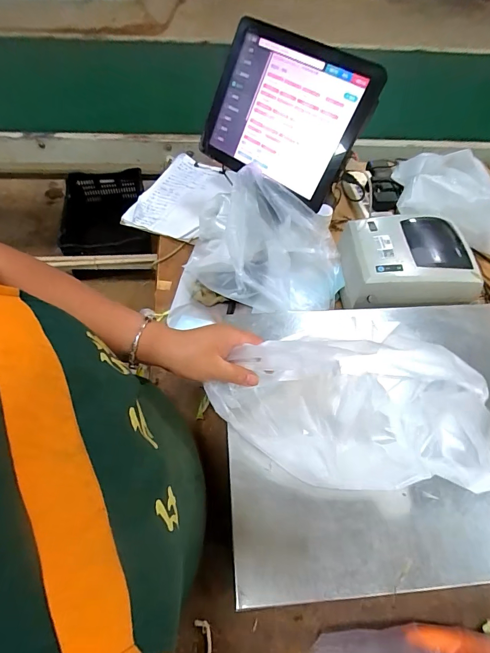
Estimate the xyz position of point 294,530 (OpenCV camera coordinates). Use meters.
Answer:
(0.059, 0.245, 0.436)

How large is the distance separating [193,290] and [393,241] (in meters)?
0.41

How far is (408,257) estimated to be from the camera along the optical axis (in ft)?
2.12

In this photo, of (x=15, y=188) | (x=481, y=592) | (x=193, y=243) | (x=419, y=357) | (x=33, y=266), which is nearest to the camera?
(x=419, y=357)

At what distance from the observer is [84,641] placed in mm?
191

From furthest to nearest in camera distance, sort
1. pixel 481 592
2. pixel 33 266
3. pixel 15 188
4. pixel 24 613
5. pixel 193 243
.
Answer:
1. pixel 15 188
2. pixel 193 243
3. pixel 481 592
4. pixel 33 266
5. pixel 24 613

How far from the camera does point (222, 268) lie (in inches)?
29.72

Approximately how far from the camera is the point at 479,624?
1.559 feet

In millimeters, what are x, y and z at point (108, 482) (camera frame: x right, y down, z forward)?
(-93, 106, 250)

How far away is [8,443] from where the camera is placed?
0.694 feet

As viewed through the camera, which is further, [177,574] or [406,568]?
[406,568]

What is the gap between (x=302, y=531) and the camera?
17.12 inches

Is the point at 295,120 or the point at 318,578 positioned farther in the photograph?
the point at 295,120

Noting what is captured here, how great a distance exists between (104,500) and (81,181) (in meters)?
1.98

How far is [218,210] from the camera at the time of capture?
2.787ft

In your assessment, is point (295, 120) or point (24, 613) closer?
point (24, 613)

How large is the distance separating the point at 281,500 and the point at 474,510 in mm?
240

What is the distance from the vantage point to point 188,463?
0.44m

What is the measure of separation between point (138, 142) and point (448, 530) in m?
1.18

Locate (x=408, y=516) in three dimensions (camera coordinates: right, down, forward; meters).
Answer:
(0.202, 0.235, 0.447)

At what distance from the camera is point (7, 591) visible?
173 millimetres

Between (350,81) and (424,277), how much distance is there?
14.93 inches

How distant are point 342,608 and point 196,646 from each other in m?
0.20
